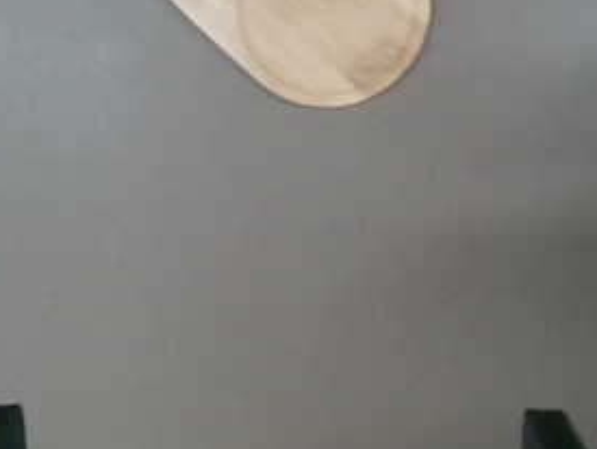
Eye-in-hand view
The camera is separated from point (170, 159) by fifty-eight centimetres.
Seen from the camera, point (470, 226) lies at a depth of fifty-nine centimetres.
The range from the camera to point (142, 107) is fifty-seven centimetres.
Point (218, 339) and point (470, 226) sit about nineteen centimetres from each other.
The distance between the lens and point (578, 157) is fifty-eight centimetres.
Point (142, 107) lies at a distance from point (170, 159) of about four centimetres.
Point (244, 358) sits sixty centimetres from the camera.
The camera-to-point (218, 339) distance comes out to sixty centimetres.
